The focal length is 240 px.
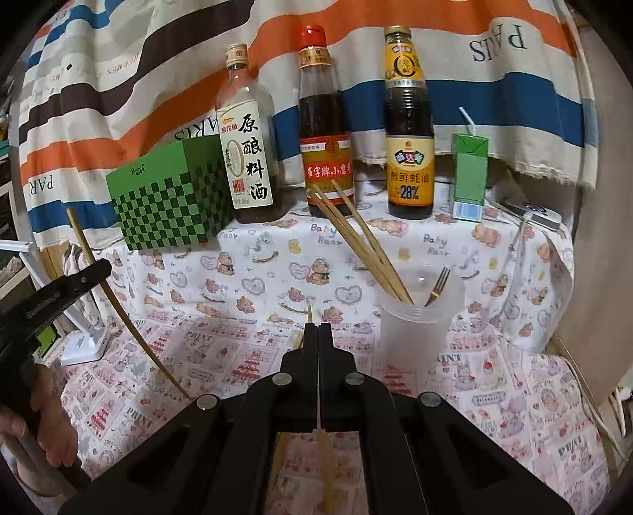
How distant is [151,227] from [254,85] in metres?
0.238

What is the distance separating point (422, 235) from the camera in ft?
0.861

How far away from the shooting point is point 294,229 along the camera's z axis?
28.8 centimetres

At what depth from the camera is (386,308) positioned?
8.97 inches

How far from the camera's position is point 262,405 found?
66mm

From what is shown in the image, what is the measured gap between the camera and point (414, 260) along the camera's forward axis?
0.280 metres

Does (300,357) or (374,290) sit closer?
(300,357)

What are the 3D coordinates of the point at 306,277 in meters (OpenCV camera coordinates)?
(-0.013, 0.014, 0.316)

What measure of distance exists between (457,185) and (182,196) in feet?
1.092

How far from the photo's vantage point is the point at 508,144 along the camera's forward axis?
0.206 meters

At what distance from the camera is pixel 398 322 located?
22.3 centimetres

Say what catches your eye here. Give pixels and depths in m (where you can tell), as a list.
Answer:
- fork (437,285): 0.262 m
- cable (522,239)
- clear plastic cup (415,329)
- green drink carton (471,174): 0.230 m
- thin wooden stick (309,313)

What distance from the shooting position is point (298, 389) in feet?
0.253

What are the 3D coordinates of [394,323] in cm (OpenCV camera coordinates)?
(7.7, 5.7, 23.0)

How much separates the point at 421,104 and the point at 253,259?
28.4 centimetres

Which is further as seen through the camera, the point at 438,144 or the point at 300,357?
the point at 438,144

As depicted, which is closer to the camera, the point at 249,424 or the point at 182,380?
the point at 249,424

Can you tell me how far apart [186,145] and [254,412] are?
278mm
